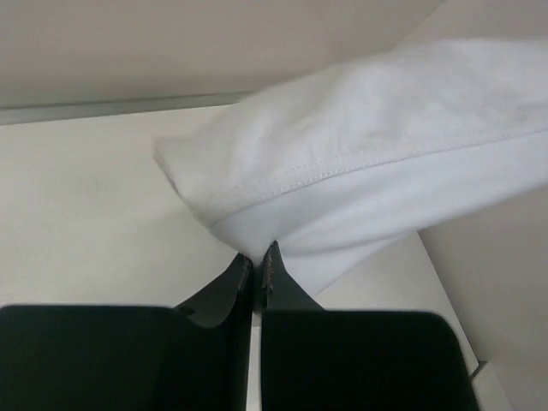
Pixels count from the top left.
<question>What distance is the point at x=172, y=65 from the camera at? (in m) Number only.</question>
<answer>0.487</answer>
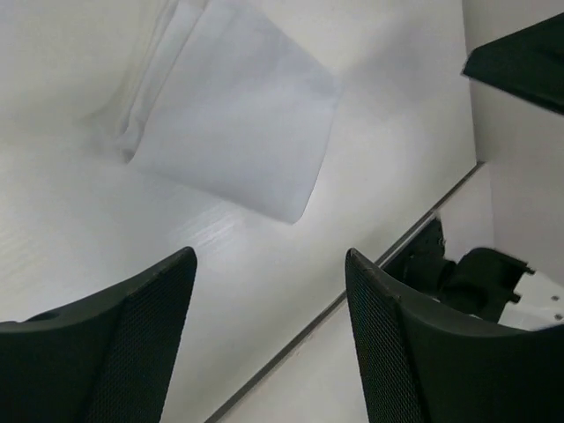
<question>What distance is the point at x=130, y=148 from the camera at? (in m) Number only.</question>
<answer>0.262</answer>
